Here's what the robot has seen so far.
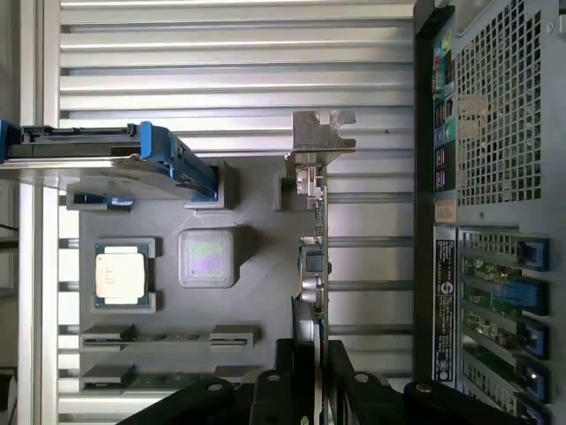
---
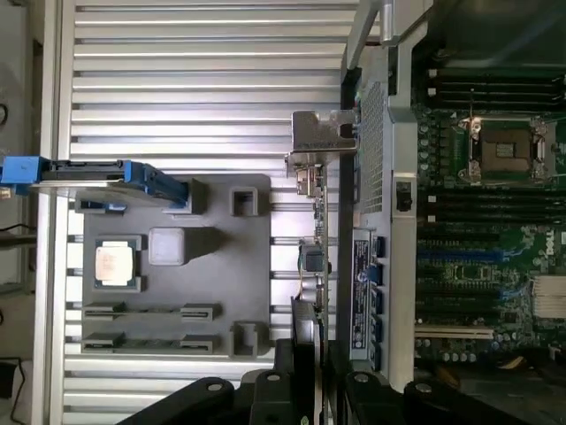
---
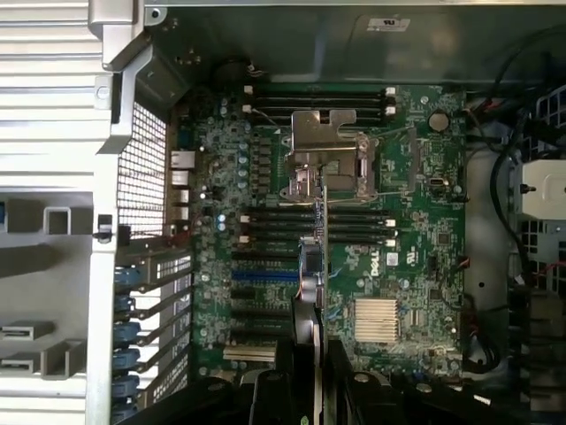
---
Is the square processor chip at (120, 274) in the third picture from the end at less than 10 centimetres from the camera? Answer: No
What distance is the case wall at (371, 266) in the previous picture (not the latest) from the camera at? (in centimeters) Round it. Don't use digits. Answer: Twenty-seven centimetres
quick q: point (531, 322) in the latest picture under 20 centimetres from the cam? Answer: No
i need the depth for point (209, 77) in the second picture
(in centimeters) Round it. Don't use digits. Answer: Forty-two centimetres
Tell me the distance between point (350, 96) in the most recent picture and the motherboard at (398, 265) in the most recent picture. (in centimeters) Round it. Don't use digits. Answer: Nineteen centimetres
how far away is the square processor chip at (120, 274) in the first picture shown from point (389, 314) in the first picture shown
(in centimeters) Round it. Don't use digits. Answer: Twenty-four centimetres
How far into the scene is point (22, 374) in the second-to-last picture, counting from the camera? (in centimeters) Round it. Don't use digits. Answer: One hundred twenty-four centimetres
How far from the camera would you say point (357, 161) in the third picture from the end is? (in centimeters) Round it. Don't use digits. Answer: Thirty-one centimetres
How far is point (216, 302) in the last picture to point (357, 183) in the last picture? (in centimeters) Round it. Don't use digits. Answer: Twenty centimetres
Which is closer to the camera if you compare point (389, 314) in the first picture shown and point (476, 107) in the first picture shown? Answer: Point (476, 107) in the first picture shown
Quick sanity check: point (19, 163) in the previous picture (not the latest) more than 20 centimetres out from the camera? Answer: Yes
